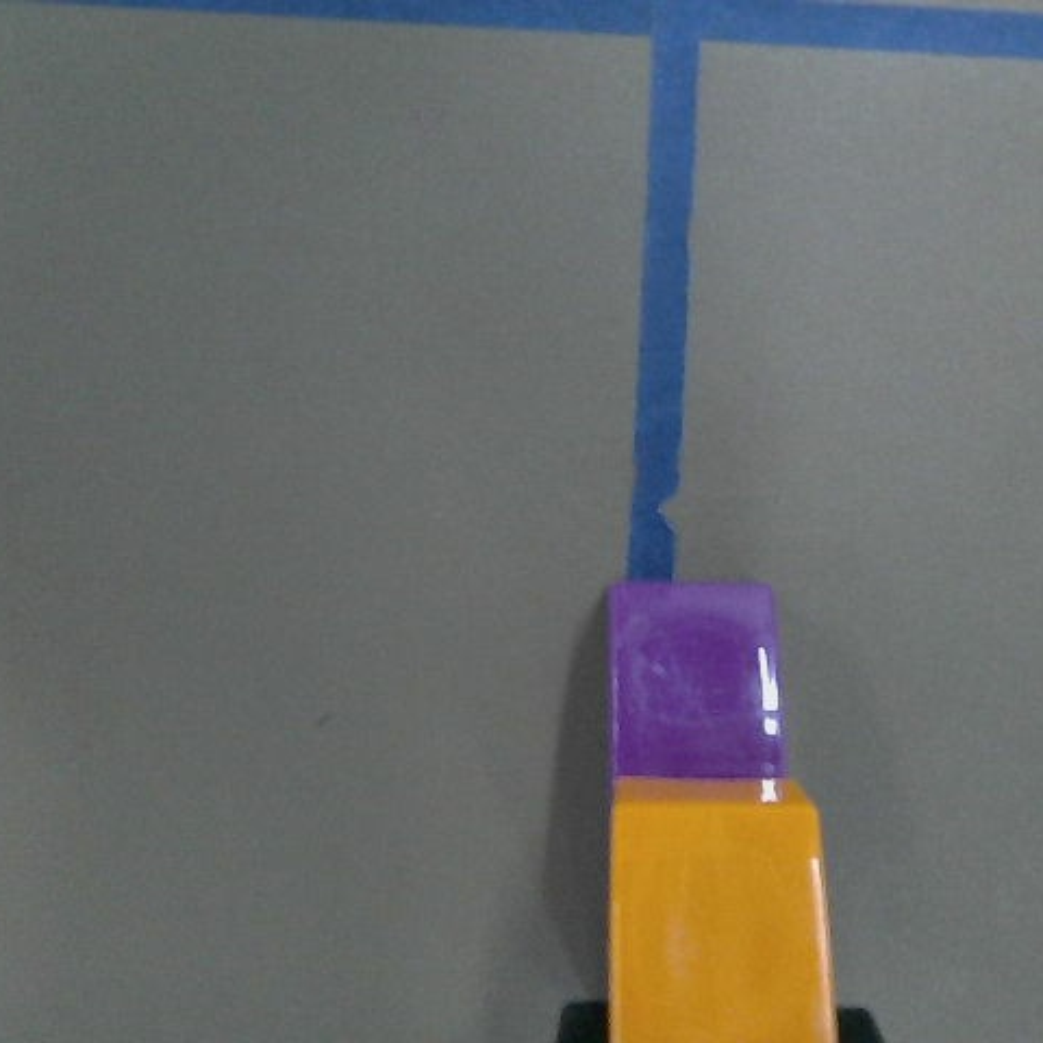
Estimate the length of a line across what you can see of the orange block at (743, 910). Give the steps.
Real span ≈ 3.1 cm
Opposite edges: (611, 910), (824, 910)
Apparent span = 824 − 611 = 213 px
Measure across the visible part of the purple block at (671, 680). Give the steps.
Real span ≈ 3.0 cm
Opposite edges: (611, 680), (774, 680)
Apparent span = 774 − 611 = 163 px
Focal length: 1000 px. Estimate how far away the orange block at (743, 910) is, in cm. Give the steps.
Distance = focal length × real span ÷ apparent span = 1000 × 3.1 ÷ 213 = 14.6 cm
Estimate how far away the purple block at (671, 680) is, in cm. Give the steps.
Distance = focal length × real span ÷ apparent span = 1000 × 3.0 ÷ 163 = 18.4 cm
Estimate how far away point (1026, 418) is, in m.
0.211
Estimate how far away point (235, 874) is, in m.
0.203
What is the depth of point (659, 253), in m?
0.209
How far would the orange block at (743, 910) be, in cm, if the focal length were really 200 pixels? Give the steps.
Distance = focal length × real span ÷ apparent span = 200 × 3.1 ÷ 213 = 2.9 cm
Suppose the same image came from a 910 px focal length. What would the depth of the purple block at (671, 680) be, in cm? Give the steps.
Distance = focal length × real span ÷ apparent span = 910 × 3.0 ÷ 163 = 16.7 cm
